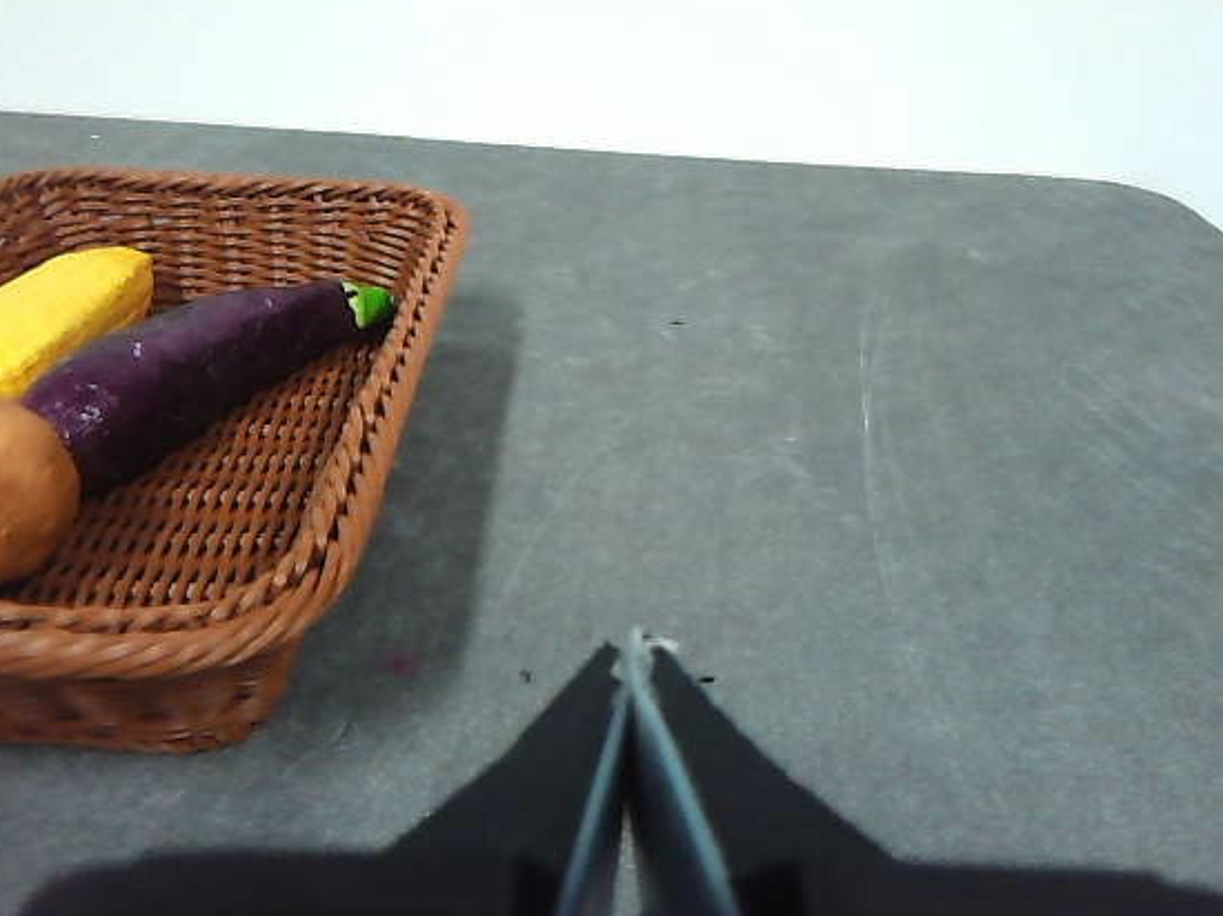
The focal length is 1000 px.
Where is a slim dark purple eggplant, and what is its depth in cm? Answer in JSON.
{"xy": [147, 385], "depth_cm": 31.0}
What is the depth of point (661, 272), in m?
0.54
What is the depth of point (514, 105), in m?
0.69
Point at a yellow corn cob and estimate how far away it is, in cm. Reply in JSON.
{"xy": [5, 339], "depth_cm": 31.7}
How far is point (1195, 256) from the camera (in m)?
0.62
